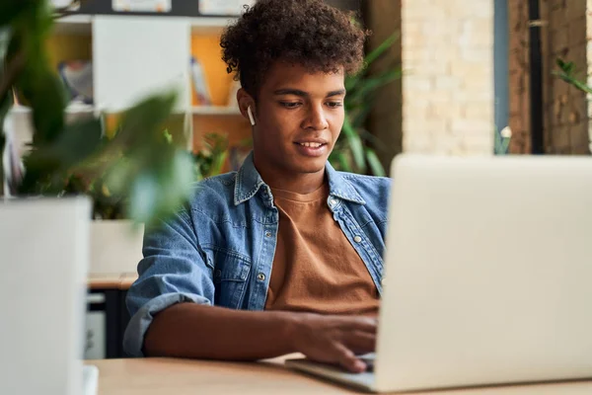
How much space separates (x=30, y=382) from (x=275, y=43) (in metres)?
1.22

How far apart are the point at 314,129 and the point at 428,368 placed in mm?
890

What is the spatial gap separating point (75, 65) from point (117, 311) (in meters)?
1.82

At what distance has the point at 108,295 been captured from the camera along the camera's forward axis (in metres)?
2.84

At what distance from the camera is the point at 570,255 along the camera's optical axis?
82 centimetres

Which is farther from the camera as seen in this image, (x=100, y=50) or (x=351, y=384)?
(x=100, y=50)

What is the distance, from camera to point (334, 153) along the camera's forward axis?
12.8 ft

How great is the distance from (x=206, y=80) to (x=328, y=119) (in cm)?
292

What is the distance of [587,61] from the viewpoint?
300cm

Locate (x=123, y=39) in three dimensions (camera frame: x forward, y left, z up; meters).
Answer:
(4.16, 0.92, 0.84)

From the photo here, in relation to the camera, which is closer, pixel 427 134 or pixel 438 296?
pixel 438 296

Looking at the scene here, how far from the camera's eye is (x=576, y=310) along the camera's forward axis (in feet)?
2.75

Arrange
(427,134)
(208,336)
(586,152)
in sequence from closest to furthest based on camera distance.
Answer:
(208,336)
(586,152)
(427,134)

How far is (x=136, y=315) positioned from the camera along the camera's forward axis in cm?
127

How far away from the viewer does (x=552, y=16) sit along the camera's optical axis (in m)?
3.39

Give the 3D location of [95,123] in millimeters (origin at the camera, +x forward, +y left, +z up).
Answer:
(546, 140, 51)

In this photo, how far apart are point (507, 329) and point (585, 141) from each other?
2.41 m

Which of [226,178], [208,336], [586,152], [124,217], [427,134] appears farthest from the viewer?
[427,134]

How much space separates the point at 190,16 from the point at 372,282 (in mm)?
2987

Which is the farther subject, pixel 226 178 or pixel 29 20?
pixel 226 178

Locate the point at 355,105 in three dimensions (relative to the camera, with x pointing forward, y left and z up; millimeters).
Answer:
(3990, -305, 471)

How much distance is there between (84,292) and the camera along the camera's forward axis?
0.61 m

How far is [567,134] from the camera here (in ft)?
10.5
